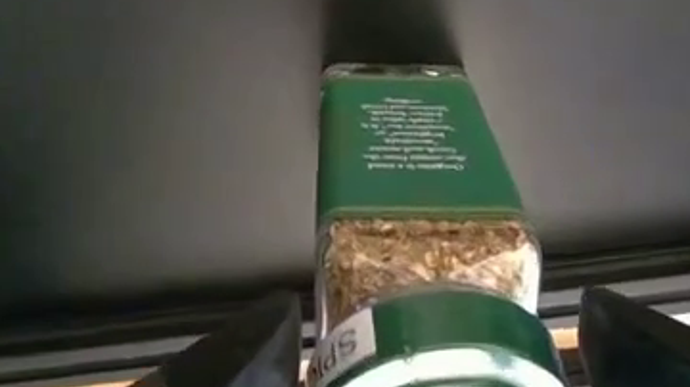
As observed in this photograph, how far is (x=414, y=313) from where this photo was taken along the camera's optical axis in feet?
0.294

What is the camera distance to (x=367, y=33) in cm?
17.8

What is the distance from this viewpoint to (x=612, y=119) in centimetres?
19.7

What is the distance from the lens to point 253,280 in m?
0.228

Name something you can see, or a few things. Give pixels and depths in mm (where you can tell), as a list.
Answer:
- metal rail [652, 290]
- green-lidded spice jar [418, 192]: 119 mm

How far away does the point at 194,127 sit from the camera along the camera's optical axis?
0.192 m

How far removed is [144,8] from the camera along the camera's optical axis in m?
0.171

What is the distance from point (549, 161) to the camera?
0.205 metres

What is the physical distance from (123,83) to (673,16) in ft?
0.528

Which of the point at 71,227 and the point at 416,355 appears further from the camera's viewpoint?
the point at 71,227

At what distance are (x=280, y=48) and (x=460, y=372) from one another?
0.118 m

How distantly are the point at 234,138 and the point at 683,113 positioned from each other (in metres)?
0.144

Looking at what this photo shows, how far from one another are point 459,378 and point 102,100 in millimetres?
141

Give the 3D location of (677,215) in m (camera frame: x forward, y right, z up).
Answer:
(0.221, 0.122, -0.008)

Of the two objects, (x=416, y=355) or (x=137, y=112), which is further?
(x=137, y=112)

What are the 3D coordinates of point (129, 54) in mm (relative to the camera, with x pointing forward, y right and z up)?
(178, -59, 38)

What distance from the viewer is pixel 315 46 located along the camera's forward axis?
179 millimetres

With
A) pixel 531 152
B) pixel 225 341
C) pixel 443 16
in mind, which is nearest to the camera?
pixel 225 341
